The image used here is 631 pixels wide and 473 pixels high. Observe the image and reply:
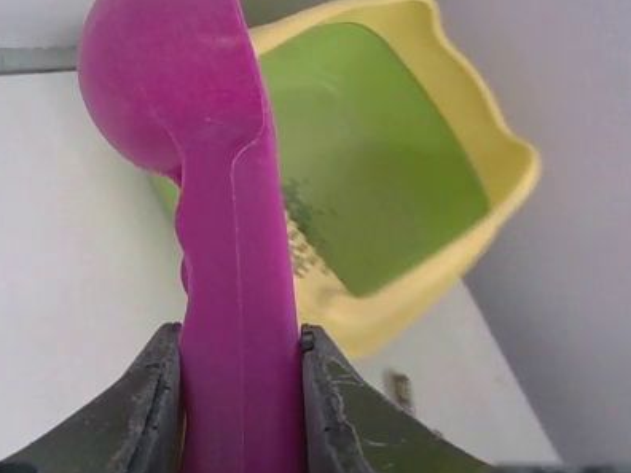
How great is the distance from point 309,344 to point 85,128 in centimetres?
46.9

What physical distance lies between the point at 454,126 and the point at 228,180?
60.5cm

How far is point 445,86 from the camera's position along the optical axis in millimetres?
713

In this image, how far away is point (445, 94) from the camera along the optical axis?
28.23 inches

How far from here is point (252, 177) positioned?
0.473 feet

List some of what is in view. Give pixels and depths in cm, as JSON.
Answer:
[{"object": "smooth magenta scoop", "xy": [187, 48], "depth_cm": 15.6}]

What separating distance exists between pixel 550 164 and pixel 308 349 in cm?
69.9

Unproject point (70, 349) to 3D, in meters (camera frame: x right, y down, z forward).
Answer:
(-0.169, 0.078, 0.456)

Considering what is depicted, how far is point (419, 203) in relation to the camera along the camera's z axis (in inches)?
28.93

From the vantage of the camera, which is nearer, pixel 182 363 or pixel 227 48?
pixel 182 363

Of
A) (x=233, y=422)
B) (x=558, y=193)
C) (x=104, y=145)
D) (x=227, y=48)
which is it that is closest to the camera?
(x=233, y=422)

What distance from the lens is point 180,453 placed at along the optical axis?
108 mm

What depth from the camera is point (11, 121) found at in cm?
50.2

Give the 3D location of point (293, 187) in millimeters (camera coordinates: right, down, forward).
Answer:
(-23, -48, 673)

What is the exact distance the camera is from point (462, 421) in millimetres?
689

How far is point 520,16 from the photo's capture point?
75.1 cm

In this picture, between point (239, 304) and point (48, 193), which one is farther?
point (48, 193)

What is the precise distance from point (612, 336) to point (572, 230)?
0.406 feet
